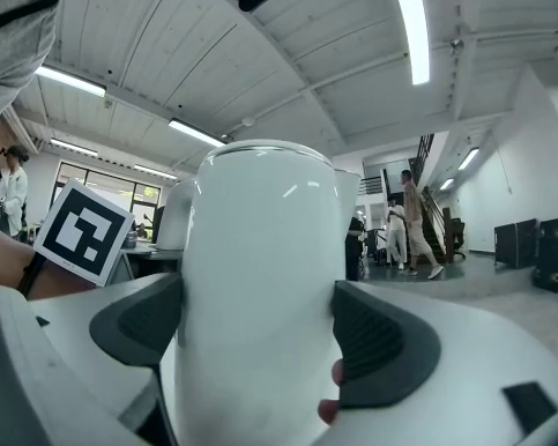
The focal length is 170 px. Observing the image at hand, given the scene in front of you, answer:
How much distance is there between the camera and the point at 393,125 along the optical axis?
237.8 cm

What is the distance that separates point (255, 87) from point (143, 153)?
3.061m

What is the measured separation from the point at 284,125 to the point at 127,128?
2.888 m

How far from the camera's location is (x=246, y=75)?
1539mm

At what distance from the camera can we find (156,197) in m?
4.695

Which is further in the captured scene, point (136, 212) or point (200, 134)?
point (136, 212)

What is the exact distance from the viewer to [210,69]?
1.396 metres

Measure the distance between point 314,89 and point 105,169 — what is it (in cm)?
550.7

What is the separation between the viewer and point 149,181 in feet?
14.465

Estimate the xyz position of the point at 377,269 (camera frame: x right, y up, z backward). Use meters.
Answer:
(2.171, -1.068, -3.621)

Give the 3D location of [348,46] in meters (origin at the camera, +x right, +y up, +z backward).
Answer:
(0.756, 1.718, -1.164)

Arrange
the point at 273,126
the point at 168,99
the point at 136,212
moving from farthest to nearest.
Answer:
the point at 136,212, the point at 273,126, the point at 168,99

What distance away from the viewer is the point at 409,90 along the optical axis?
1.614 meters

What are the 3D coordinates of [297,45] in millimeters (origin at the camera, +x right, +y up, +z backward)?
(232, 1722, -1187)

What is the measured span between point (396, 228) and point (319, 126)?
269.5cm

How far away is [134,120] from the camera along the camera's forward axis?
6.567 ft

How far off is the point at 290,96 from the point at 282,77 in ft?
0.988

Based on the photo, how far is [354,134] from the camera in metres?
2.751

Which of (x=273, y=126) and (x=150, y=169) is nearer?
(x=273, y=126)

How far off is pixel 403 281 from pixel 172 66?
14.546ft

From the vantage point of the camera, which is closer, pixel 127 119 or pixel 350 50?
pixel 350 50

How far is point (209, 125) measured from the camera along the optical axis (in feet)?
8.035

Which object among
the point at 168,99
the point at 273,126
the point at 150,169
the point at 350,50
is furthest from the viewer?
the point at 150,169
